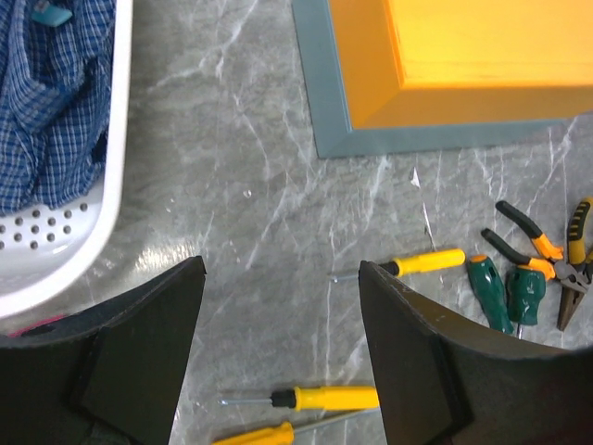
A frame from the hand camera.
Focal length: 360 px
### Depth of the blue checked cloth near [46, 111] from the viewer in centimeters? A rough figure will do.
24

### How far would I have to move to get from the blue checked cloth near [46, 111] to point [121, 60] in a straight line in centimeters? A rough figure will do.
6

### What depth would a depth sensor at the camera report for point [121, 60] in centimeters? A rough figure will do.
22

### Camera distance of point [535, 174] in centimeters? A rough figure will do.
43

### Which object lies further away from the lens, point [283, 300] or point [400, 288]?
point [283, 300]

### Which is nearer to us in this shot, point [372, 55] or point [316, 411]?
point [372, 55]

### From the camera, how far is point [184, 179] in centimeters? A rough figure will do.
31

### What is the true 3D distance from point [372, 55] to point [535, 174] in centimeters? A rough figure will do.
31

